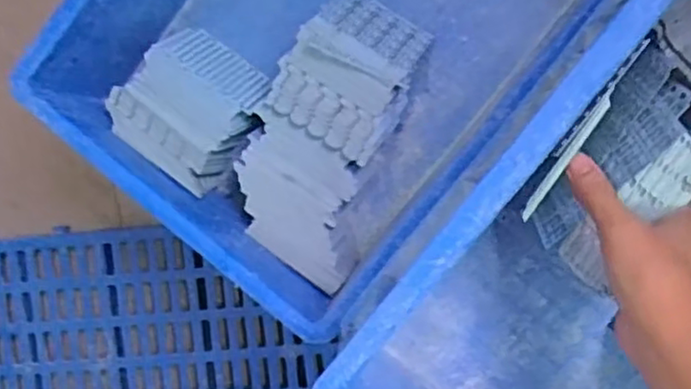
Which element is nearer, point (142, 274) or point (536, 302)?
point (536, 302)

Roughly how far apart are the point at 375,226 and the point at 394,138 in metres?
0.093

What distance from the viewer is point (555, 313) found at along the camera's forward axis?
0.545 meters

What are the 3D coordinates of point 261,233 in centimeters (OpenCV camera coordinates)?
(-8.0, 3.7, 65.3)

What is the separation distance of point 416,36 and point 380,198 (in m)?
0.167

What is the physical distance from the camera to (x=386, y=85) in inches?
25.16

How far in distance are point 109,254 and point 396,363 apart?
1.593ft

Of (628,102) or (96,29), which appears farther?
(96,29)

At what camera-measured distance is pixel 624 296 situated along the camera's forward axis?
38.2 centimetres

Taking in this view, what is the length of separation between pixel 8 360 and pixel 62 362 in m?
0.077

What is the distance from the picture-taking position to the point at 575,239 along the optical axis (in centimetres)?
45.9

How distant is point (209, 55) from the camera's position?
693 mm

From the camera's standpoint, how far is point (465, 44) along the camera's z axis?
702 mm

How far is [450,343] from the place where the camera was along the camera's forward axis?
1.803ft

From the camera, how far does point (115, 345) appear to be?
2.924ft

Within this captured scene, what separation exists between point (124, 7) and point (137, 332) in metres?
0.447

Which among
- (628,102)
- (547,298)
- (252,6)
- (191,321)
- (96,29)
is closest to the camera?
(628,102)

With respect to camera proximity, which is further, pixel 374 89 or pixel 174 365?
pixel 174 365

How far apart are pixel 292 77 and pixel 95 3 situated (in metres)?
0.180

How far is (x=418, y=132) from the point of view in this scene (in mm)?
706

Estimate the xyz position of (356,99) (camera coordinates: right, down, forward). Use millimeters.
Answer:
(10, -88, 641)

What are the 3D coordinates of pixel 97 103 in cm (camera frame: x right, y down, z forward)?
(-23.2, -8.5, 64.8)

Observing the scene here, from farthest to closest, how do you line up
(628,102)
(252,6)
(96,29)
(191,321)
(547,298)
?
(191,321)
(252,6)
(96,29)
(547,298)
(628,102)
